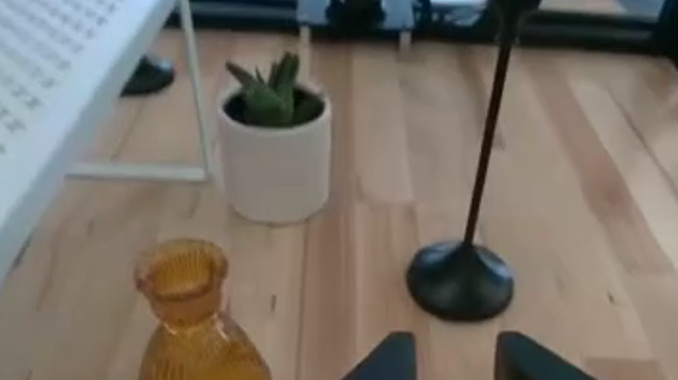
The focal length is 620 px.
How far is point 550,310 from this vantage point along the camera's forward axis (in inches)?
15.17

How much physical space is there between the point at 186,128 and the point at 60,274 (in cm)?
18.9

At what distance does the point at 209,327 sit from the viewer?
11.76 inches

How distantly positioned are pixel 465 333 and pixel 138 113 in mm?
359

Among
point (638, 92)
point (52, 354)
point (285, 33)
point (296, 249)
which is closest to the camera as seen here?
point (52, 354)

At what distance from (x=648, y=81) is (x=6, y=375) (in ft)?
2.169

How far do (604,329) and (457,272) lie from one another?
0.331 feet

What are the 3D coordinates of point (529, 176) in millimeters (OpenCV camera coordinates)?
(161, -11, 512)

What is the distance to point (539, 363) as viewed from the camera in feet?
0.283

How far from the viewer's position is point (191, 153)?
0.522 meters

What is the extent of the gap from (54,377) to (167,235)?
0.124 m

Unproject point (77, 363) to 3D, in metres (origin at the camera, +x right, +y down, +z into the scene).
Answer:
(-0.143, 0.096, 0.346)

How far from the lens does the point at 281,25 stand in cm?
73.0

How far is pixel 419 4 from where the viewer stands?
28.78 inches

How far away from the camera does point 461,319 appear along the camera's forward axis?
37.4cm

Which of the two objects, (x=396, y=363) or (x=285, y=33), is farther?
(x=285, y=33)

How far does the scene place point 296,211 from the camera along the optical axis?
0.447 meters

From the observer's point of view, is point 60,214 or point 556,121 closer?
point 60,214

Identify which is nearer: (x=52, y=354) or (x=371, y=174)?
(x=52, y=354)

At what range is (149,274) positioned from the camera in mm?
277

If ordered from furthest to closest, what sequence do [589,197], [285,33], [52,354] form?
1. [285,33]
2. [589,197]
3. [52,354]

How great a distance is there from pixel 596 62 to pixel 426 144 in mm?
297

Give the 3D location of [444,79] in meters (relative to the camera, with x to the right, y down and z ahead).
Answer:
(0.112, -0.115, 0.657)
